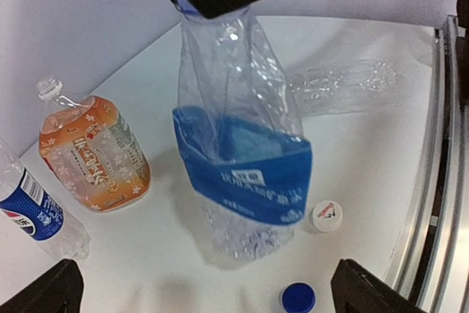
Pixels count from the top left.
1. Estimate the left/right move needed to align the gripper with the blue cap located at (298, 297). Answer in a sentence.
Relative to the jaws, the side-to-side position of the blue cap located at (298, 297) is 8.3 cm right.
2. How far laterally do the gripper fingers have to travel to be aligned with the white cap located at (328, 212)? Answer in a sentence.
Lining my fingers up with the white cap located at (328, 212) takes a sideways move of 12.4 cm right.
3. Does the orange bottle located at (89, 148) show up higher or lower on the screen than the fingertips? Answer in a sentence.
The orange bottle located at (89, 148) is higher in the photo.
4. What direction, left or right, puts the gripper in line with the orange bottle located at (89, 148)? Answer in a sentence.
To line up with the orange bottle located at (89, 148), the gripper must shift left.
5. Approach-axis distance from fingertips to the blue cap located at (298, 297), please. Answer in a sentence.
The remaining forward travel before the fingers are even with the blue cap located at (298, 297) is 8.7 cm.
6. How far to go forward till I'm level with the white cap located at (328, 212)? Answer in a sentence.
The white cap located at (328, 212) lies ahead of the gripper tips, along the gripper axis, by 16.1 cm.
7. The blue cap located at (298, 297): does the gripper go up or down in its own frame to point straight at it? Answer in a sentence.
In the tool frame, the vertical direction toward the blue cap located at (298, 297) is down.
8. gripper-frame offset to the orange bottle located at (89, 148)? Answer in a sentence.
In the end effector's own frame, reaching the orange bottle located at (89, 148) takes a move of 13.9 cm left, 8.2 cm down and 23.7 cm forward.
